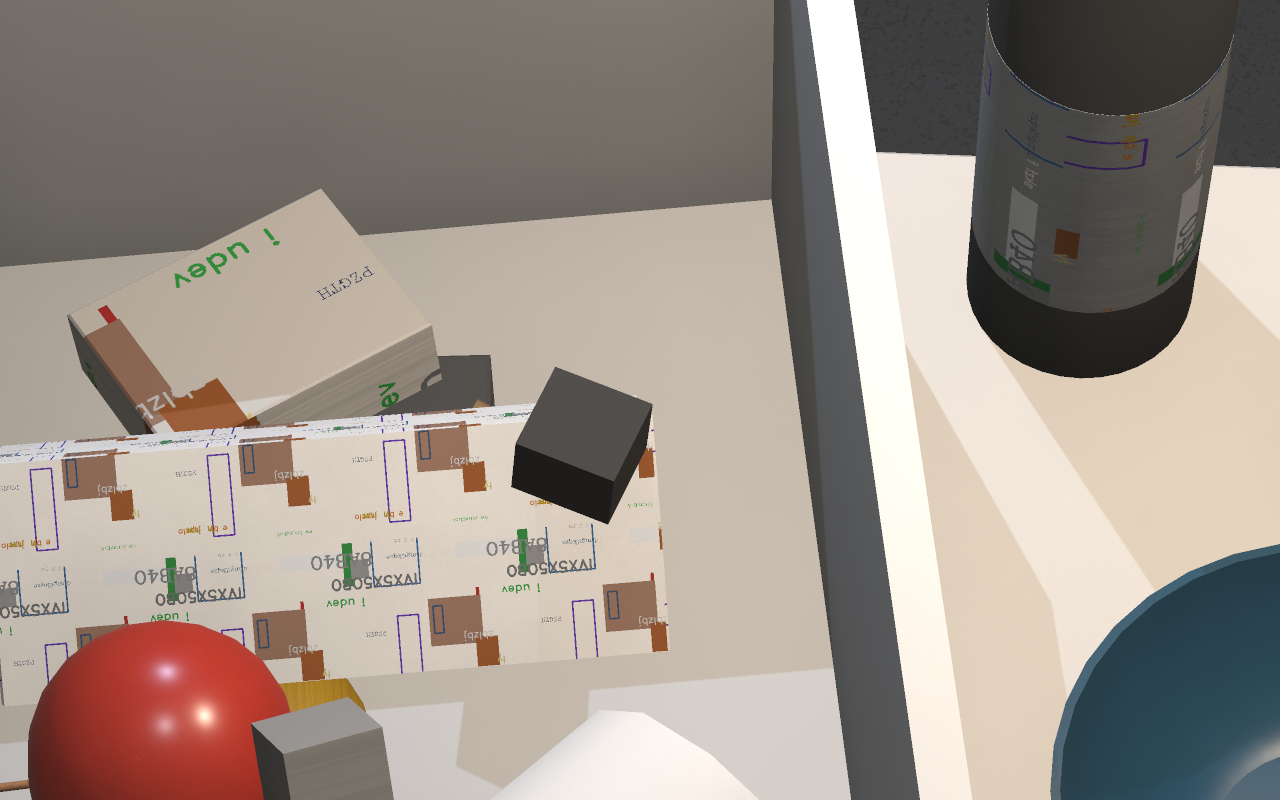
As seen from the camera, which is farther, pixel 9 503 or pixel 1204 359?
pixel 1204 359

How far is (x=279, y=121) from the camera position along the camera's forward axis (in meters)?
1.467

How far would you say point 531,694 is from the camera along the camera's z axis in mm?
1432

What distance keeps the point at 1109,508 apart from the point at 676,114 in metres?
0.192

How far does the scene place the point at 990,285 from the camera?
4.855ft

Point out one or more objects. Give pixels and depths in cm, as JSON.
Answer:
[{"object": "box", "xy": [259, 331], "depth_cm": 141.4}]

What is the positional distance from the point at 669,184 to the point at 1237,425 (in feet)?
0.678

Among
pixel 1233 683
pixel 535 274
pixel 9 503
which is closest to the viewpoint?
pixel 9 503

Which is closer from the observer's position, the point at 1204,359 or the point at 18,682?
the point at 18,682

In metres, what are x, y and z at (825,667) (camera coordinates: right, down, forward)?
(0.059, 0.085, 1.436)

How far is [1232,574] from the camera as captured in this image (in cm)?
140.6

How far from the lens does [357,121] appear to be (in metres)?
1.471

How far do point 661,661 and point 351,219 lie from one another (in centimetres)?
19.5

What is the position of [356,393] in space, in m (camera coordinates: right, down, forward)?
(-0.089, -0.002, 1.412)

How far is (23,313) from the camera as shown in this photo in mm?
1512

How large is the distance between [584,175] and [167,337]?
0.169m

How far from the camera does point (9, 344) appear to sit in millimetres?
1506

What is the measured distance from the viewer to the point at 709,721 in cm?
142.6
